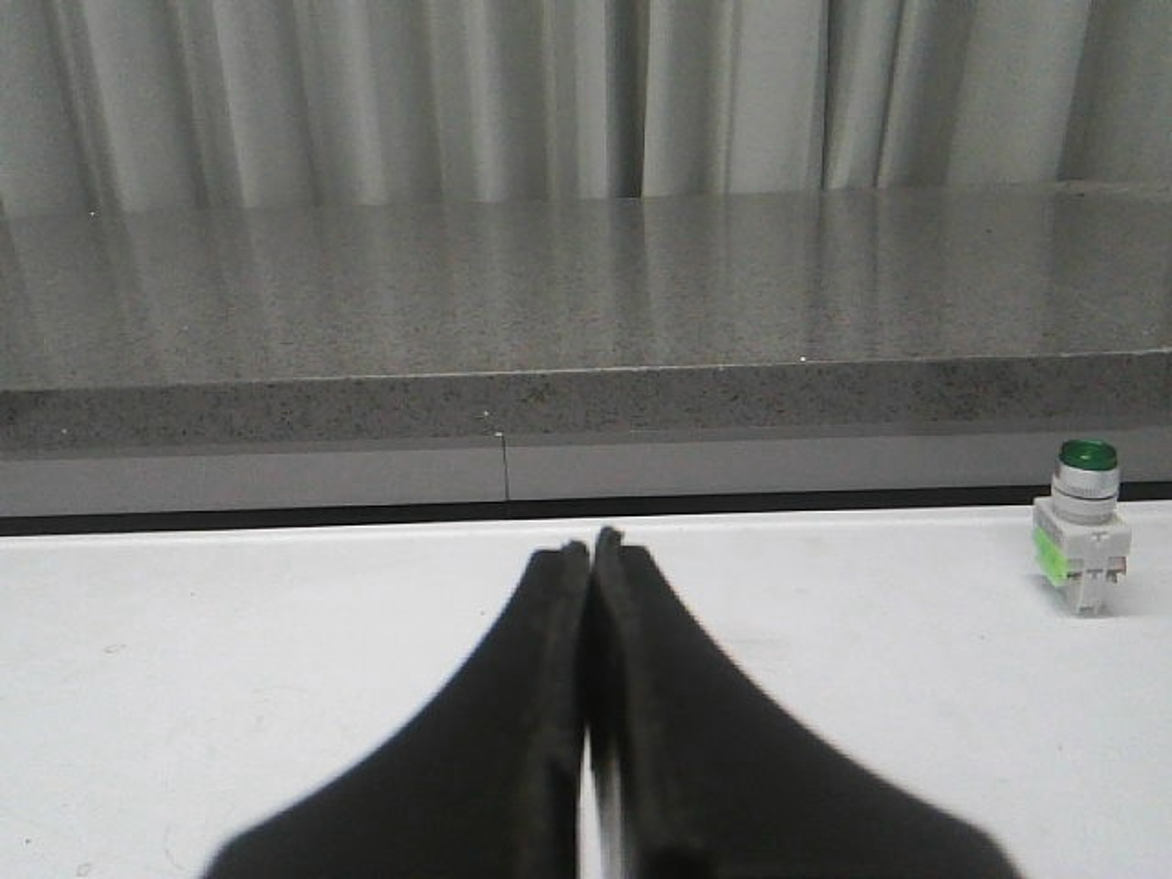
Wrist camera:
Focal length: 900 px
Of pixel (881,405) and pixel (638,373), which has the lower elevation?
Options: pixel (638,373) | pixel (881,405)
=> pixel (881,405)
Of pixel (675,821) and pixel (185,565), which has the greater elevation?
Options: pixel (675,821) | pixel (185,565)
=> pixel (675,821)
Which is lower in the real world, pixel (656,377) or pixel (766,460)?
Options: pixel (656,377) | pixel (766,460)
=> pixel (766,460)
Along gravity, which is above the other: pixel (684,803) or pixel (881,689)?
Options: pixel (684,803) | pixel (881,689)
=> pixel (684,803)
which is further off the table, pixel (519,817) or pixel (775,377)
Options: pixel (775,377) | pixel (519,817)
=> pixel (519,817)
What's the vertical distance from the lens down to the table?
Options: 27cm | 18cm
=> 27cm
